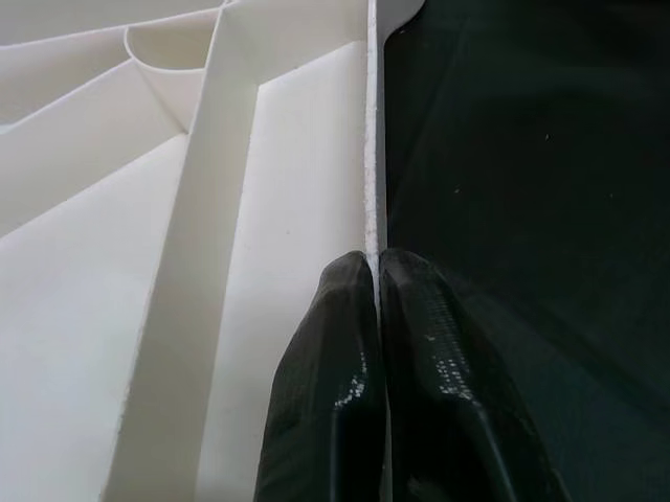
Input: From the camera, how far is the spot at (283, 289) in centimeters? A rough figure will do.
Output: 15
Input: From the camera, how far is the spot at (8, 66) in centimeters? A rough figure will do.
Output: 20
Input: From the camera, how far is the spot at (361, 281) in centimeters? A rough figure will do.
Output: 8
Input: From the camera, how far is the spot at (60, 206) in centimeters? A rough figure will do.
Output: 21
Input: From the camera, how far is the spot at (344, 329) in centimeters? A rough figure will do.
Output: 6
Input: From the camera, how far is the spot at (24, 56) in centimeters? A rough figure will do.
Output: 20
Input: Between the spot at (8, 66) and the spot at (283, 289), what's the distance in centimeters? A rough figure will do.
Output: 18
Input: What's the distance from my viewpoint to the spot at (341, 71) in centimeters? A rough figure will do.
Output: 20
